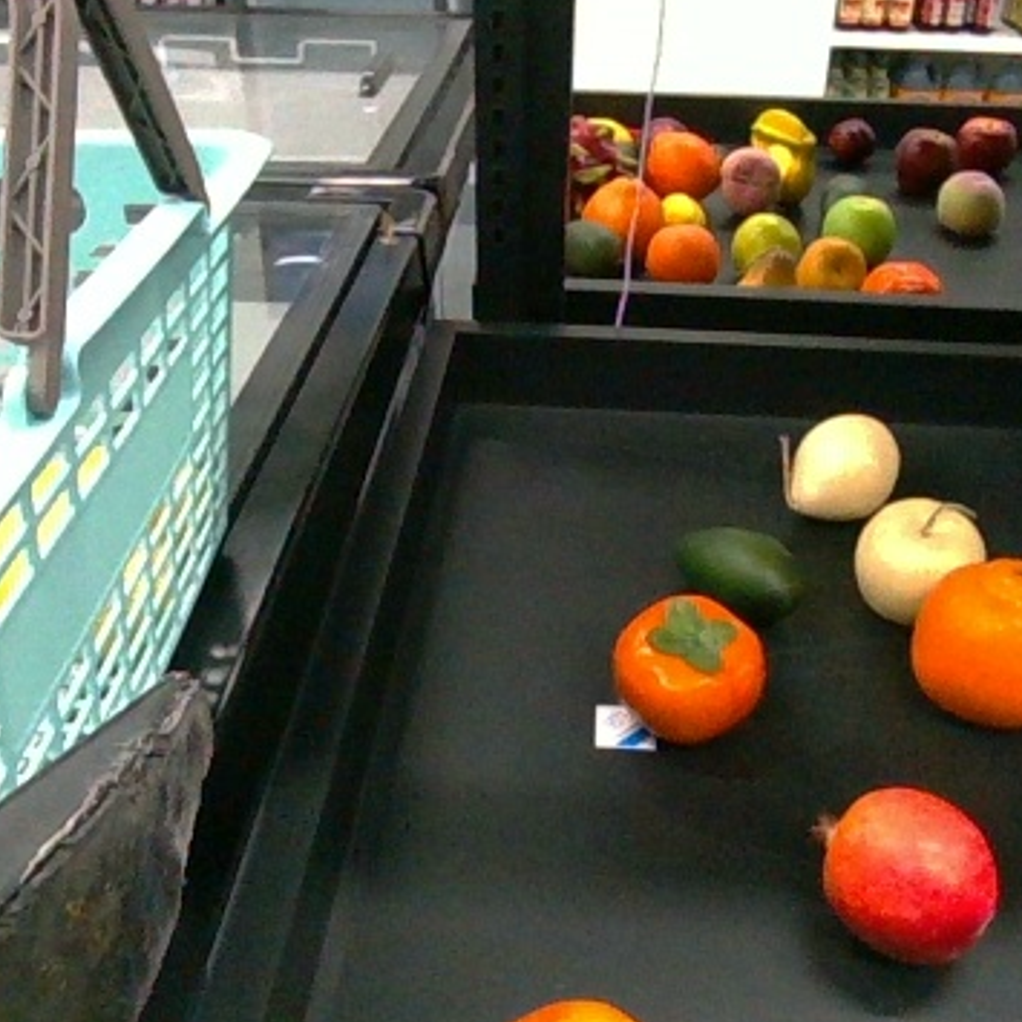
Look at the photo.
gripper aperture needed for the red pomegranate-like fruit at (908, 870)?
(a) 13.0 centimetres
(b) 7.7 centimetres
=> b
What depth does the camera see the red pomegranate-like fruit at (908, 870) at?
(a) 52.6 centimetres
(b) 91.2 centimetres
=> a
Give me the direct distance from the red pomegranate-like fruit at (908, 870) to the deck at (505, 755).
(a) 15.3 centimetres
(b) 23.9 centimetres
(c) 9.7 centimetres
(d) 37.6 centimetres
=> b
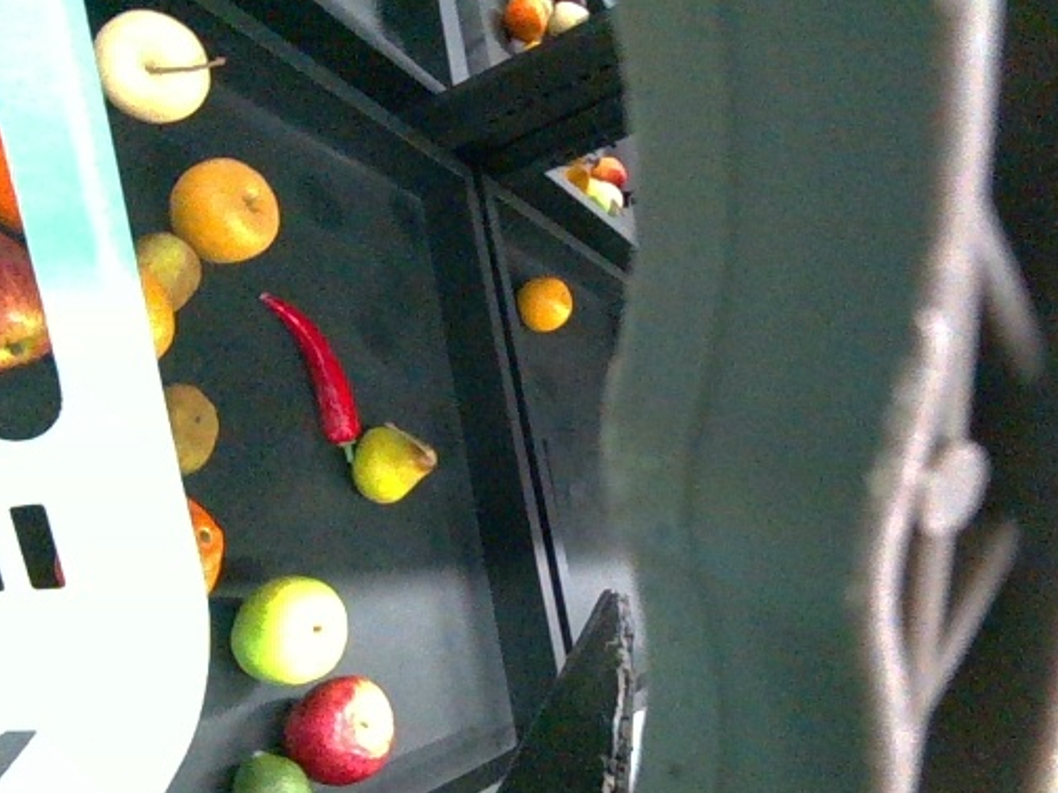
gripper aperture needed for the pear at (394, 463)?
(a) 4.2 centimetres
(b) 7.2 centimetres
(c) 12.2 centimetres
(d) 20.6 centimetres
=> b
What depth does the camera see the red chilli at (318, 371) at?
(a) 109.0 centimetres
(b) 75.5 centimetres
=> b
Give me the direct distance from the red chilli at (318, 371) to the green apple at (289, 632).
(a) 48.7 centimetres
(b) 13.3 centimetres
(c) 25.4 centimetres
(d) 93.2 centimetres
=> c
